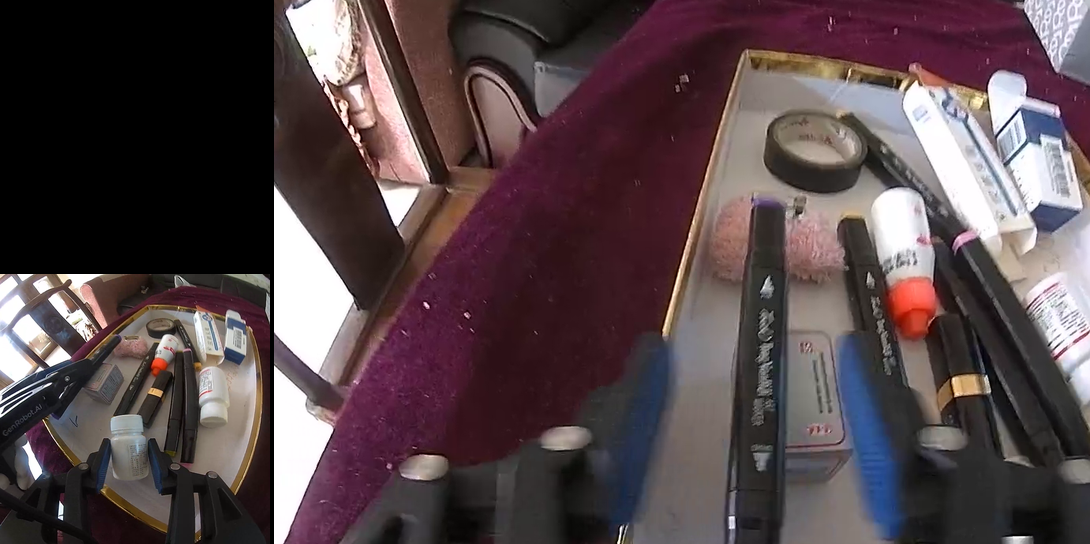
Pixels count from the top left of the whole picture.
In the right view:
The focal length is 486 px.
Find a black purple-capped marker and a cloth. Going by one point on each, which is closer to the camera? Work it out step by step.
Black purple-capped marker: at (758, 401), depth ≈ 12.2 cm
Cloth: at (558, 245), depth ≈ 21.3 cm
Depths: 12.2 < 21.3
Answer: black purple-capped marker
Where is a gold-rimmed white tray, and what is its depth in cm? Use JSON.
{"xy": [708, 199], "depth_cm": 20.5}
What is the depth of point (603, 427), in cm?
8.2
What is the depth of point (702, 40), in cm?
37.3
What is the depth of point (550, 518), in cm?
5.8
